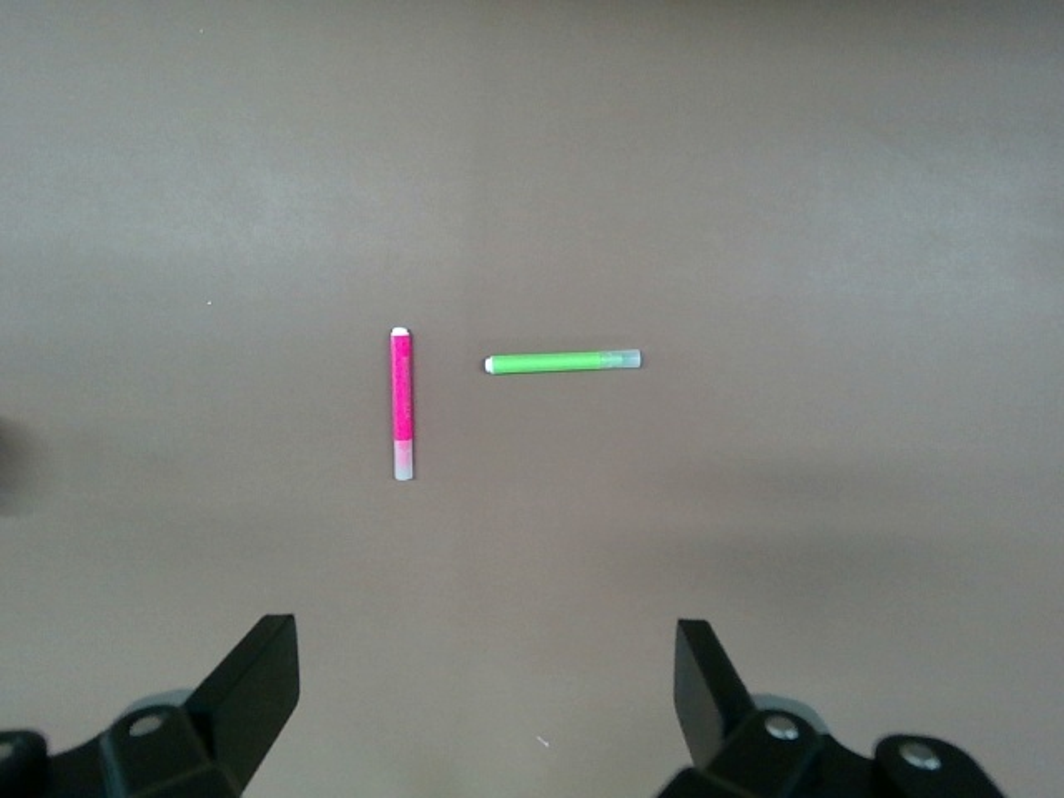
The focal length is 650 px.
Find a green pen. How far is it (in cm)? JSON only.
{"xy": [625, 358], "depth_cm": 55.7}
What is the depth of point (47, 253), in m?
0.548
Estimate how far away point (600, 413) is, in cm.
56.6
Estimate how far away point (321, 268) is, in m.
0.549
